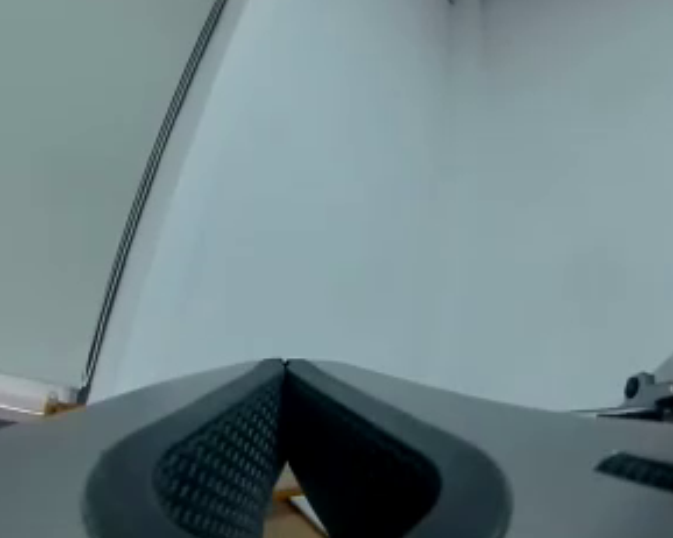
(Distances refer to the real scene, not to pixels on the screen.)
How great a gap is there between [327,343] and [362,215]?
1.365ft

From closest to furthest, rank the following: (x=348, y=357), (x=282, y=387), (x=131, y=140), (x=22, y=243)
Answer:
(x=282, y=387) < (x=22, y=243) < (x=131, y=140) < (x=348, y=357)

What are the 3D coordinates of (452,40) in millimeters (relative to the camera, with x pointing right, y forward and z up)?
(608, 1464, 1082)

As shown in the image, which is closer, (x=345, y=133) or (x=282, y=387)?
(x=282, y=387)

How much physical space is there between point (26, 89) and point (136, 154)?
1.078ft

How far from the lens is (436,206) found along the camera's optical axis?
1.438 metres

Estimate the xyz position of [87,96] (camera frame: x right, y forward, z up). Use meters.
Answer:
(-0.627, 0.677, 0.413)

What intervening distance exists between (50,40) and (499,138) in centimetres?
158.0

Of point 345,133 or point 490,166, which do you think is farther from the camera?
point 490,166

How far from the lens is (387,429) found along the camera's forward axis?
76mm

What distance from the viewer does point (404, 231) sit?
1.293 meters

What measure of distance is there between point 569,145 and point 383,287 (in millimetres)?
865

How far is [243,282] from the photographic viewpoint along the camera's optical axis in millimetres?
867

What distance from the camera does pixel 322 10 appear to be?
92.2cm

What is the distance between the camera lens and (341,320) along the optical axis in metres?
1.123

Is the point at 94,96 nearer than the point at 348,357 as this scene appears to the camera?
Yes

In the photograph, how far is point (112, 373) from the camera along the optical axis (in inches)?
28.97

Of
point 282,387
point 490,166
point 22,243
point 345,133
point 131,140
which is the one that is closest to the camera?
point 282,387

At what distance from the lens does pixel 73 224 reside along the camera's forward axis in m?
0.721

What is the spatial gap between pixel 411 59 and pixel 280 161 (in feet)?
2.667

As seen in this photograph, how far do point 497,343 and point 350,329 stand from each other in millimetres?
530

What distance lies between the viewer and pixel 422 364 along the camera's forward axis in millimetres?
1400

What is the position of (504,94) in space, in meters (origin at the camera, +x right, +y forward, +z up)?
(0.740, 1.328, 0.709)
